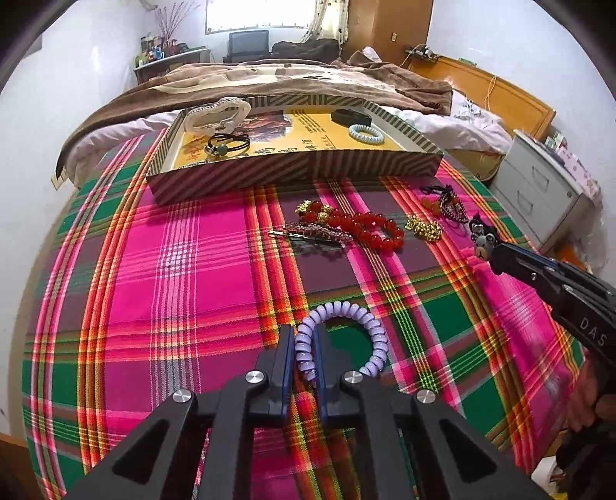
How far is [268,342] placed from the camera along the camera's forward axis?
12.8 centimetres

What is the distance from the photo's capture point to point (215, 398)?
0.072 metres

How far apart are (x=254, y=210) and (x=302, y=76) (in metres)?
1.157

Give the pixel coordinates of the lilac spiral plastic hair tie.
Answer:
(339,339)

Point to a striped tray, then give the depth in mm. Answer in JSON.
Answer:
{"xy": [293, 173], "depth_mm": 208}

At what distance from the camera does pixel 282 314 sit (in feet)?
0.454

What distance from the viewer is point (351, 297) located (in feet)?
0.486

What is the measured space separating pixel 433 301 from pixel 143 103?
950 millimetres

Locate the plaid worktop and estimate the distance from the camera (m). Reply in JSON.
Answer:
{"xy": [173, 269], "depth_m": 0.150}

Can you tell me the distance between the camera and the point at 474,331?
0.446 ft

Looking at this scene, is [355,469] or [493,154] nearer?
[355,469]

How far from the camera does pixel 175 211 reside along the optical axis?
0.185 m

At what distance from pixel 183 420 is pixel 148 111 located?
799 mm

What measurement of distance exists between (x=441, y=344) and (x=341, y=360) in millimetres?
84

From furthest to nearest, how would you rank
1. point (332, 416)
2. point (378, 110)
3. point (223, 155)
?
point (378, 110) → point (223, 155) → point (332, 416)

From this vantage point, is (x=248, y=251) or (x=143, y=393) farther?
(x=248, y=251)

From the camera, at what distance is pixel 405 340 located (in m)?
0.132

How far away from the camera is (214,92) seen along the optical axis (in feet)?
1.976

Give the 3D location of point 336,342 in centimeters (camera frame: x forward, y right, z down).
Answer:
(13.0, 1.8, 4.2)

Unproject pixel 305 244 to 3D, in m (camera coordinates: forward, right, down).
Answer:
(0.171, 0.000, -0.018)
